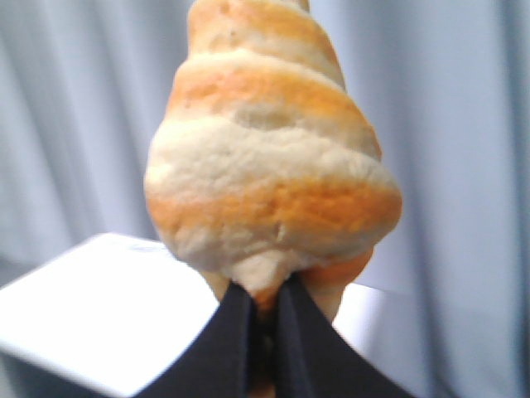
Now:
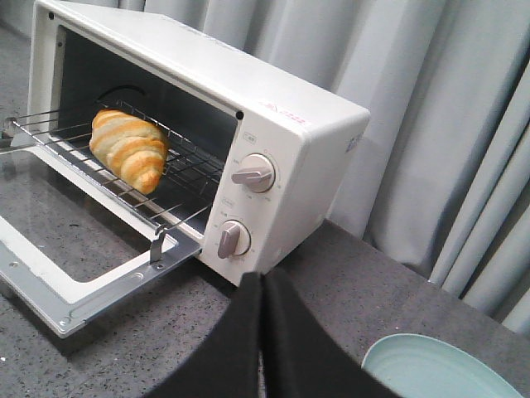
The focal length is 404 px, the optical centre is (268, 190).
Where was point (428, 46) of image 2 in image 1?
[410, 155]
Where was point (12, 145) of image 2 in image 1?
out of view
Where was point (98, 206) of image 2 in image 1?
out of view
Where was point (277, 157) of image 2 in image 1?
out of view
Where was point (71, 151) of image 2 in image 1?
out of view
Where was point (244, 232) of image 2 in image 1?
out of view
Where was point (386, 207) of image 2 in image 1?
[441, 342]
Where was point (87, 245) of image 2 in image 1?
out of view
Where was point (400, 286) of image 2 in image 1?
out of view
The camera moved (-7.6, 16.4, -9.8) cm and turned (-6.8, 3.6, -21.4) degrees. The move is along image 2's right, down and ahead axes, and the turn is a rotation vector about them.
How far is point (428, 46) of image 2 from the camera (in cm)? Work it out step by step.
In image 1: (410, 155)
Lens distortion: small
Without the rotation = (410, 155) rotated by (6.8, -3.6, 21.4) degrees = (395, 158)
Disparity in y = 158 - 46 = 112 px
Pixels from centre = 158 - 190 = -32 px
Depth = (focal length * move down - pixels from centre * move ahead) / disparity = (404 * 16.4 - (-32) * (-9.8)) / 112 = (6625.6 - 313.6) / 112 = 6312 / 112 = 56.4 cm
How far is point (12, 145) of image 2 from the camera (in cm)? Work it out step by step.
In image 1: out of view, so can't triangulate
Estimated depth ~ 48.2 cm
